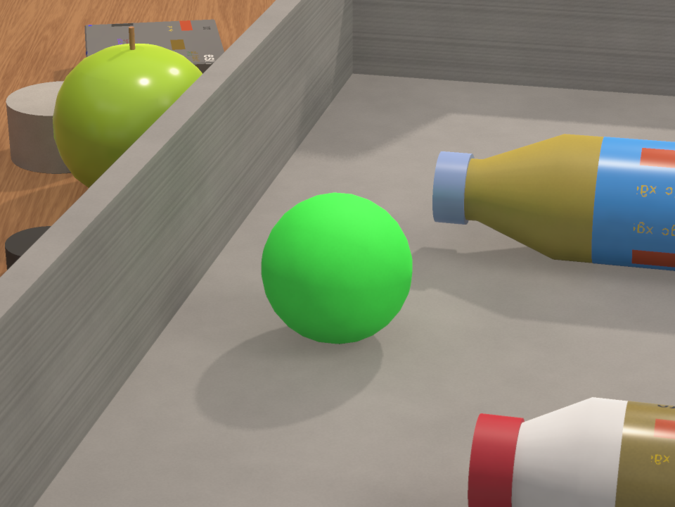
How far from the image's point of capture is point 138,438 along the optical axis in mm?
580

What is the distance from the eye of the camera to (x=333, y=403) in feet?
1.975

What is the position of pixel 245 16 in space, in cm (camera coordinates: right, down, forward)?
(-5.8, -14.8, 106.1)

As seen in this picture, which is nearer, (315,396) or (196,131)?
(315,396)

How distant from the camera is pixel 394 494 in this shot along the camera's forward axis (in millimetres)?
547

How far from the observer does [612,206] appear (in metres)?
0.678

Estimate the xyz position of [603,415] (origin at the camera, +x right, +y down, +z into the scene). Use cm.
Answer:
(7.8, 4.7, 49.9)

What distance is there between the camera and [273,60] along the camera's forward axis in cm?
77.9

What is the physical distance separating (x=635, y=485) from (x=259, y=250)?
10.82 inches

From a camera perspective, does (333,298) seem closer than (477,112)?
Yes

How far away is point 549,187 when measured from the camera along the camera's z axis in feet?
2.246

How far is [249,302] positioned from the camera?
26.68 inches

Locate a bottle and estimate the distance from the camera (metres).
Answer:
[569,198], 0.682 metres

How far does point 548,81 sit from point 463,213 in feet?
0.772

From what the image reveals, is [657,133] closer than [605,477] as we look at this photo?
No

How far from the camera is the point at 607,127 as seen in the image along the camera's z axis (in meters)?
0.864

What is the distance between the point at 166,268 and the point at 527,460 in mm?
202

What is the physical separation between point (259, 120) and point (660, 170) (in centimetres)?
18.7
